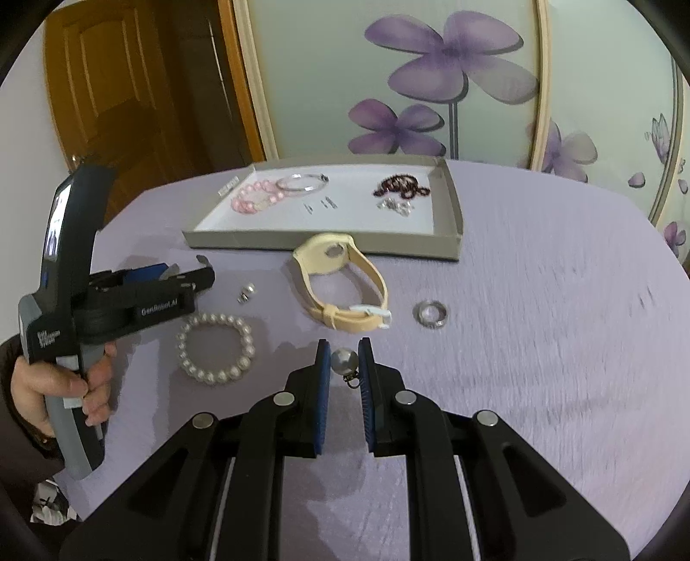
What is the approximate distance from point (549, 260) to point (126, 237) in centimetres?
61.1

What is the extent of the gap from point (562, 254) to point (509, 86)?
0.600 meters

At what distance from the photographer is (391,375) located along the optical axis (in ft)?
0.294

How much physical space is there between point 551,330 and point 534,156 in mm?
712

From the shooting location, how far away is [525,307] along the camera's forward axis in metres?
0.173

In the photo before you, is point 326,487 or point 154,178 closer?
point 326,487

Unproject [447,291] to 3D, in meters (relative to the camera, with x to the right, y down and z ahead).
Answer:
(0.080, 0.009, 0.195)

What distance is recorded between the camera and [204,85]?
4.825 ft

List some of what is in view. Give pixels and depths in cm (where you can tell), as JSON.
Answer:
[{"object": "lilac tablecloth", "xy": [538, 345], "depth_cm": 14.9}, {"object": "ring", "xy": [430, 313]}, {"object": "beige watch", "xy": [345, 284], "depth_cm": 21.3}, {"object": "pearl earring", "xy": [343, 360], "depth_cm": 11.7}, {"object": "pearl bracelet", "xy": [215, 350]}, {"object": "tray", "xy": [453, 225]}]

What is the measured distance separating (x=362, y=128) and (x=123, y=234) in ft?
2.153

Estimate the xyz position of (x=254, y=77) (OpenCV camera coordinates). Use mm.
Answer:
(-259, -582, 564)

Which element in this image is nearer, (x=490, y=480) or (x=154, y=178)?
(x=490, y=480)

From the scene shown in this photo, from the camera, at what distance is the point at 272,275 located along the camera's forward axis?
9.04 inches

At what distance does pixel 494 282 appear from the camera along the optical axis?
0.195 m

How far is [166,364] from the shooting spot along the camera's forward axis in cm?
17.3

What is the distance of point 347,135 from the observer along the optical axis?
27.24 inches

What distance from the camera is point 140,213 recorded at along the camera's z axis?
418 millimetres

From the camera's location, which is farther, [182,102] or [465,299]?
[182,102]
